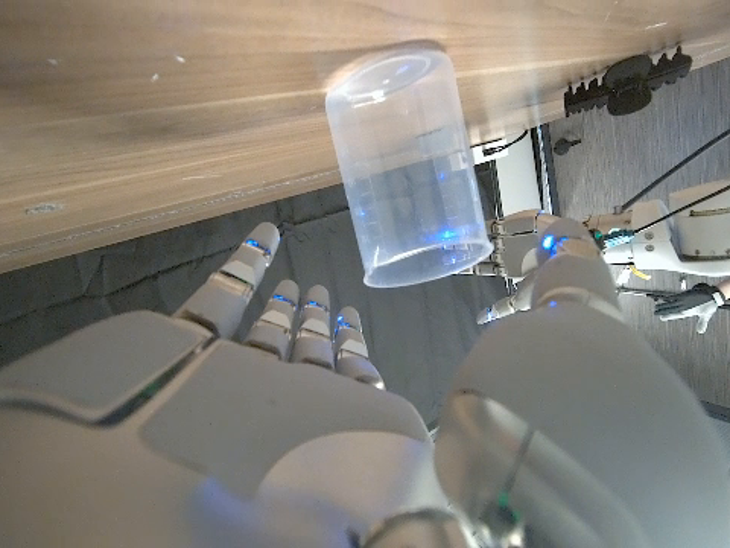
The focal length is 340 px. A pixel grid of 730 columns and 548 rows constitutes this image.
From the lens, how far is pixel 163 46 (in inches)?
4.01

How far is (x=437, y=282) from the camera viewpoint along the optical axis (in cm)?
112.2

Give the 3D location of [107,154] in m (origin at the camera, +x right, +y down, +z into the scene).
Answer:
(-0.127, -0.055, 0.175)

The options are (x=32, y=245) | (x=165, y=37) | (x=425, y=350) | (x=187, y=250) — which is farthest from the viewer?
(x=425, y=350)

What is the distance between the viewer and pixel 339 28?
11.9 cm

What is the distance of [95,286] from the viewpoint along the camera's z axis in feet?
2.360

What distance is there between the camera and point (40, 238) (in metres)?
0.362

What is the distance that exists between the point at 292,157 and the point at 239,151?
0.085 metres

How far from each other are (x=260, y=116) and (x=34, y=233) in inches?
11.38

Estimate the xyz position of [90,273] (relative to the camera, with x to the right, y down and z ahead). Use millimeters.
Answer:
(-555, 0, 711)

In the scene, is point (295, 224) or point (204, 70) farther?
point (295, 224)

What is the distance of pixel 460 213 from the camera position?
0.516 ft

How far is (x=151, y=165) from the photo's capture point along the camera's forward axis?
0.216 m

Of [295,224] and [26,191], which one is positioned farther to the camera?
[295,224]

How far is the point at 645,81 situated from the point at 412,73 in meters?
0.318

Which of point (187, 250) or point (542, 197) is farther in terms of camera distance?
point (542, 197)

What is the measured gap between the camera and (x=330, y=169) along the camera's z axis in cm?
50.5

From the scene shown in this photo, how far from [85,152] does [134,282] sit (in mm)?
691

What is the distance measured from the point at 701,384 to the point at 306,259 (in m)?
2.166

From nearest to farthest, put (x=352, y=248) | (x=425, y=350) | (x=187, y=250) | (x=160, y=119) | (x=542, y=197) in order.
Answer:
(x=160, y=119)
(x=187, y=250)
(x=352, y=248)
(x=425, y=350)
(x=542, y=197)

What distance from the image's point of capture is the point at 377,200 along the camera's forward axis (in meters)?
0.163

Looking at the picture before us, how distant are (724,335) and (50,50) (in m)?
2.339

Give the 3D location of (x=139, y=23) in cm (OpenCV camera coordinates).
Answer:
(-5.7, -5.9, 9.0)
